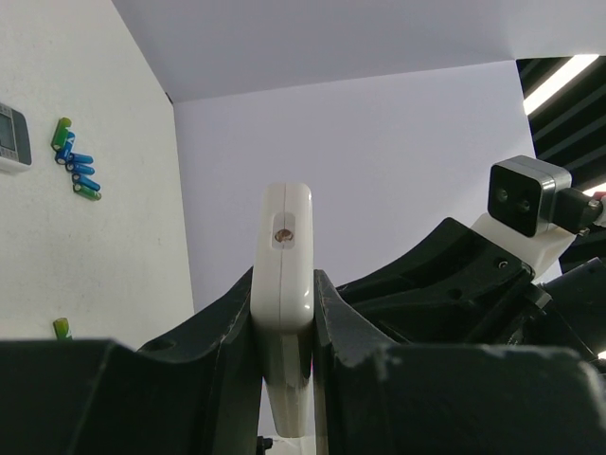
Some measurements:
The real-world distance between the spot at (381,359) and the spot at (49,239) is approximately 39 centimeters.
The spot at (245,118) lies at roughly 95 centimeters from the camera.
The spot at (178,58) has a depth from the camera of 80 centimeters.
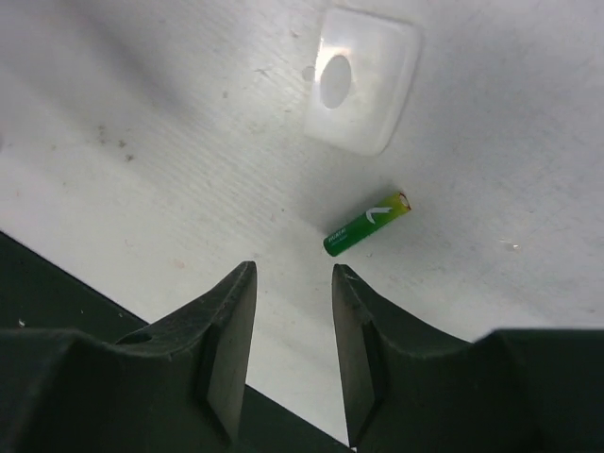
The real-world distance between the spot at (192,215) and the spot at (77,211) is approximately 8 centimeters.
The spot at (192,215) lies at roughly 20 centimeters from the camera.
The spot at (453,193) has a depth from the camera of 16 centimeters.
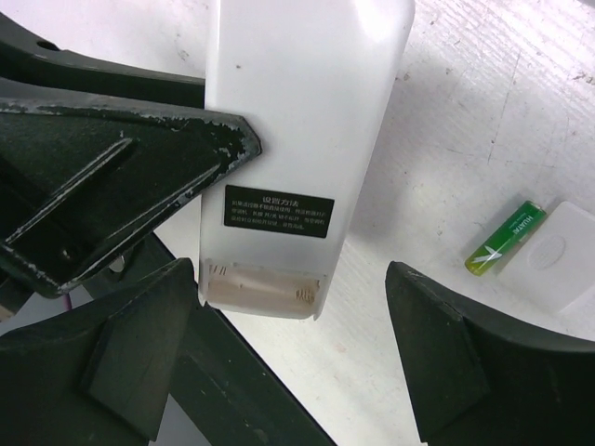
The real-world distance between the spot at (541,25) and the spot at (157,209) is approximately 17 centimeters.
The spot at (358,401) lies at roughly 25 centimeters from the camera.
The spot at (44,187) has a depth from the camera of 11 centimeters.
